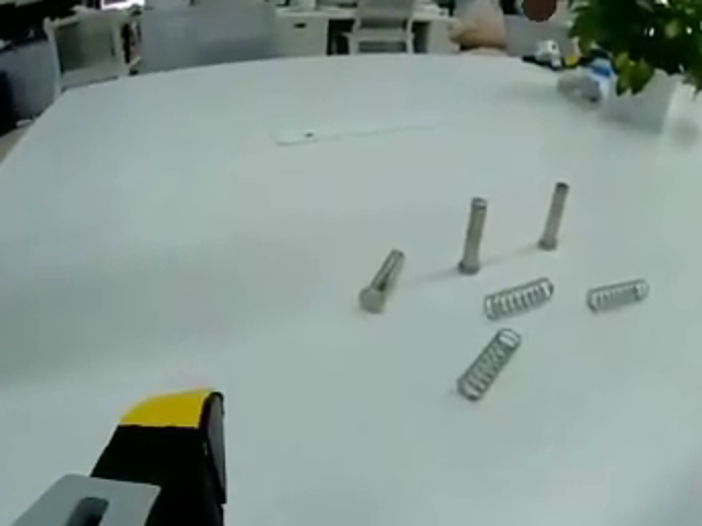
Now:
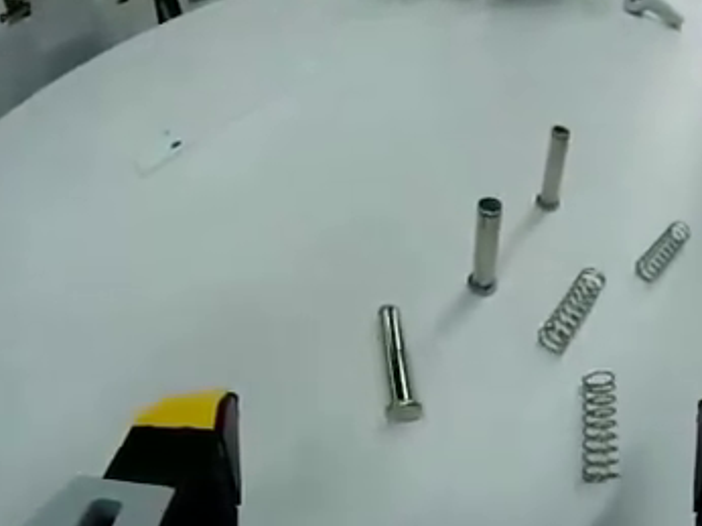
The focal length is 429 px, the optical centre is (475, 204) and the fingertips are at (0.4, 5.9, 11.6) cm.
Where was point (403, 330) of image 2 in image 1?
[400, 267]
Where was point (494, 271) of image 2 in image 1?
[476, 258]
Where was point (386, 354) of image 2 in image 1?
[381, 273]
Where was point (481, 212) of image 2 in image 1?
[473, 207]
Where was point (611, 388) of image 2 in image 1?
[517, 351]
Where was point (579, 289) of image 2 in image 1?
[529, 287]
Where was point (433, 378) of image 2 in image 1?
[403, 298]
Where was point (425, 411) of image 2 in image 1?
[385, 308]
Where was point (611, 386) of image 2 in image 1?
[518, 350]
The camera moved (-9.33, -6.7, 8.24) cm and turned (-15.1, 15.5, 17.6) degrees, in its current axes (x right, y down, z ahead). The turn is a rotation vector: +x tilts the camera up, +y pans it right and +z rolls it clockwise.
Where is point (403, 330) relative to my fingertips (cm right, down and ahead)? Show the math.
In image 1: (400, 267)
Lens distortion: small
Corrected for the turn = (400, 267) rotated by (15.1, -15.5, -17.6) degrees = (281, 195)
Parallax in y = 195 - 330 = -135 px
Pixels from centre = 195 - 204 = -9 px
Depth = (focal length * move down - pixels from centre * move ahead) / parallax = (429 * (-6.7) - (-9) * 8.24) / (-135) = (-2874.3 - (-74.16)) / (-135) = -2800.14 / (-135) = 20.7 cm
Right of the camera ≈ -3.6 cm
Down from the camera ≈ 6.3 cm
From the fingertips = (right, down, depth) - fingertips = (-3.6, 6.3, 20.7) - (0.4, 5.9, 11.6) = (-4.0, 0.4, 9.1) cm
Between the fingers? no
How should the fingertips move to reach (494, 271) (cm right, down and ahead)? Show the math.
In image 1: (476, 258)
Lens distortion: small
Corrected for the turn = (476, 258) rotated by (15.1, -15.5, -17.6) degrees = (358, 161)
Parallax in x = 358 - 494 = -136 px
Pixels from centre = 358 - 475 = -117 px
Depth = (focal length * move right - pixels from centre * move ahead) / parallax = (429 * (-9.33) - (-117) * 8.24) / (-136) = (-4002.57 - (-964.08)) / (-136) = -3038.49 / (-136) = 22.3 cm
Right of the camera = (x - centre x) * depth / focal length = (494 - 475) * 22.3 / 429 = 1.0 cm
Down from the camera = (y - centre y) * depth / focal length = (271 - 204) * 22.3 / 429 = 3.5 cm
From the fingertips = (right, down, depth) - fingertips = (1.0, 3.5, 22.3) - (0.4, 5.9, 11.6) = (0.6, -2.4, 10.7) cm
Between the fingers? no
